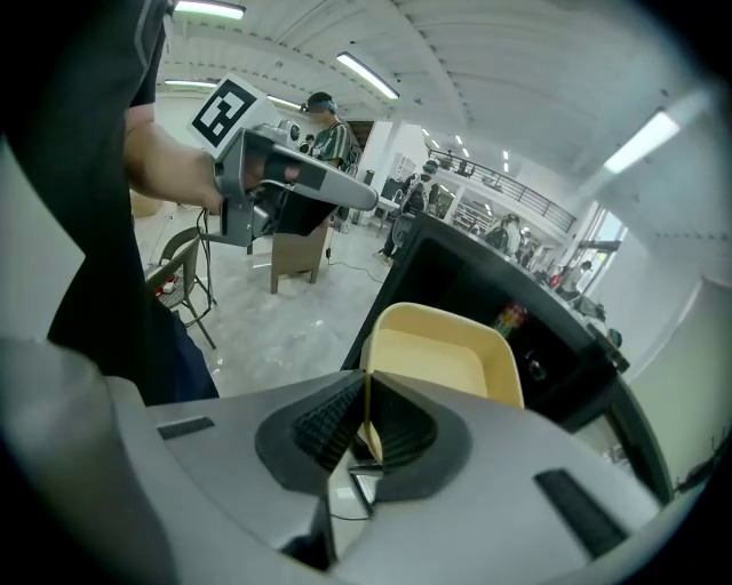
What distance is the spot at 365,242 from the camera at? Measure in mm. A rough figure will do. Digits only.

3078

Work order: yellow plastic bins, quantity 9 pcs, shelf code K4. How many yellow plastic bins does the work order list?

9 pcs

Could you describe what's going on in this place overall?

A gripper is holding the edge of a pale yellow container beside a large dark object in a bright, white-walled indoor space. Someone in dark clothing on the left has another gripper-like device with a black-and-white marker attached. Several other people are in the background, near a raised area with a railing.

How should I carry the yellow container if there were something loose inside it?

Keep it level and grip it firmly.

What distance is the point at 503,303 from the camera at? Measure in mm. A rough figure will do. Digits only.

334

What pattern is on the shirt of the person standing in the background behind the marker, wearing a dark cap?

Stripes

